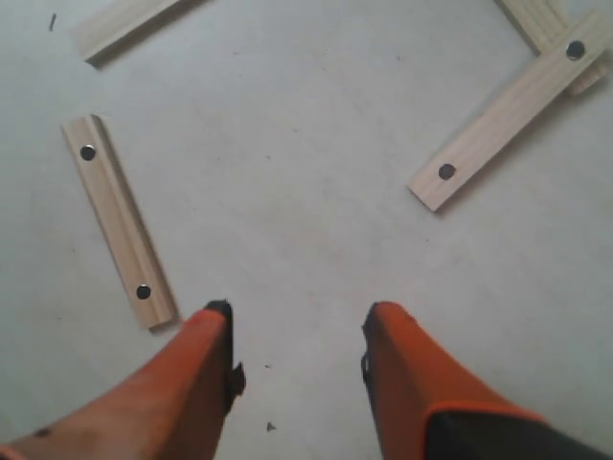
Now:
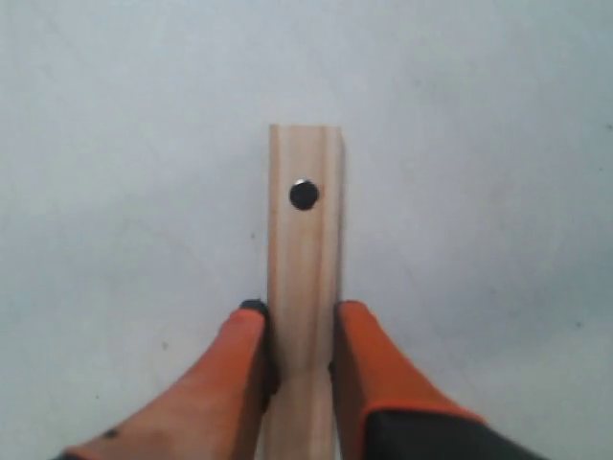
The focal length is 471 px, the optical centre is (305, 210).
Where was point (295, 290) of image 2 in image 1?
[106, 197]
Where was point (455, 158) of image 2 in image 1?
[169, 106]
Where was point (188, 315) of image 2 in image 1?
[77, 237]
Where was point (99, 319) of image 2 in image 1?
[38, 255]
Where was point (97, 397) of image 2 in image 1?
[52, 296]
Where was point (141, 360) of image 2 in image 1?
[65, 268]
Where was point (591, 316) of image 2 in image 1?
[272, 156]
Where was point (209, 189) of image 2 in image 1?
[62, 170]
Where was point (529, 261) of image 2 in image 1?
[228, 141]
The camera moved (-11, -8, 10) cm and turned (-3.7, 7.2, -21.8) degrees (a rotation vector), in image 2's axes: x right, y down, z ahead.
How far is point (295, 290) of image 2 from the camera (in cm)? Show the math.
Match in image 1: (106, 197)
Lens distortion: small
Corrected for the turn = (106, 197) rotated by (3.7, -7.2, 21.8) degrees = (58, 75)
Disparity in x = 58 - 295 = -237 px
Pixels from centre = 58 - 305 = -247 px
Depth = (focal length * move right - pixels from centre * move ahead) / disparity = (471 * (-11) - (-247) * 10) / (-237) = (-5181 - (-2470)) / (-237) = -2711 / (-237) = 11.4 cm
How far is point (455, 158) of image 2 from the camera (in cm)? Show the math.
Match in image 1: (169, 106)
Lens distortion: small
Corrected for the turn = (169, 106) rotated by (3.7, -7.2, 21.8) degrees = (158, 12)
Disparity in x = 158 - 455 = -297 px
Pixels from centre = 158 - 305 = -147 px
Depth = (focal length * move right - pixels from centre * move ahead) / disparity = (471 * (-11) - (-147) * 10) / (-297) = (-5181 - (-1470)) / (-297) = -3711 / (-297) = 12.5 cm
